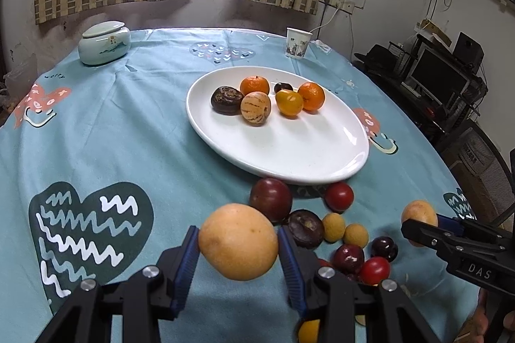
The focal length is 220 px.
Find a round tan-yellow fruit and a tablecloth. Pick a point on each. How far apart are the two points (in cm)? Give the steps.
Round tan-yellow fruit: pixel (238, 241), depth ≈ 10.2 cm
Tablecloth: pixel (103, 134), depth ≈ 24.3 cm
Offset across the image ≈ 19.6 cm
Depth offset = 24.3 − 10.2 = 14.1 cm
Distance = √(offset across the image² + depth offset²) = √(19.6² + 14.1²) = 24.1 cm
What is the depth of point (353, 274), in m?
0.161
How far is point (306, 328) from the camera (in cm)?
12.2
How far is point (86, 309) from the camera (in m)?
0.048
